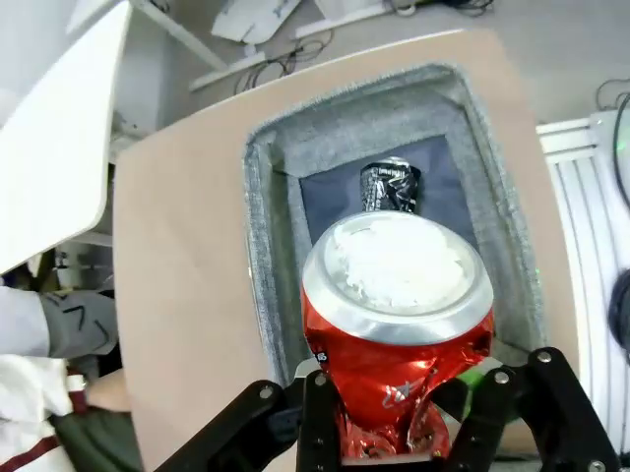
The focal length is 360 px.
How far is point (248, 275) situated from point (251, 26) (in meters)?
1.38

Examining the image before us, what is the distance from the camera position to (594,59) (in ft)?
2.87

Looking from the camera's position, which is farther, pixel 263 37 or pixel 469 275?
pixel 263 37

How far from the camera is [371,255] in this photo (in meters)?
0.11

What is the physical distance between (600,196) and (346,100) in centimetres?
37.8

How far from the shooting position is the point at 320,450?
0.250 ft

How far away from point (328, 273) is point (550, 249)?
0.931ft

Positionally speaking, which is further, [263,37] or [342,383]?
[263,37]

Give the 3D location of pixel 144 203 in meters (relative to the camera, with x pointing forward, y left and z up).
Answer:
(0.465, 0.241, 0.054)

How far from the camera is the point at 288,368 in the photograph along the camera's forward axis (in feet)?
1.05

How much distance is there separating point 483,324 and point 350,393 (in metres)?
0.05

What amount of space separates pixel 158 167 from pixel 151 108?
3.902ft

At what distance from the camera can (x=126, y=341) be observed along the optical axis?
0.44 m

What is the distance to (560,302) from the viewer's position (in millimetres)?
278

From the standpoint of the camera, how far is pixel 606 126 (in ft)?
1.23

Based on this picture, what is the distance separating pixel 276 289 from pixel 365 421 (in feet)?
0.79

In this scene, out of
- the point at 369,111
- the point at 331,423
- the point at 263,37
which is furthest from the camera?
the point at 263,37

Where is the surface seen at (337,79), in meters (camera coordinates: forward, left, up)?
(0.391, -0.026, 0.191)

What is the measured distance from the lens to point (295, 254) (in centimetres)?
36.6

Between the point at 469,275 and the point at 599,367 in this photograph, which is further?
the point at 599,367

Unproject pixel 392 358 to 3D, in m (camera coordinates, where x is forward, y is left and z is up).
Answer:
(0.099, -0.023, -0.034)

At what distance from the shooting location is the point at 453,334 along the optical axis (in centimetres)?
9.4

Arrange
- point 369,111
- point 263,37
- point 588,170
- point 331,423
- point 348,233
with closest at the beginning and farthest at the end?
point 331,423
point 348,233
point 369,111
point 588,170
point 263,37
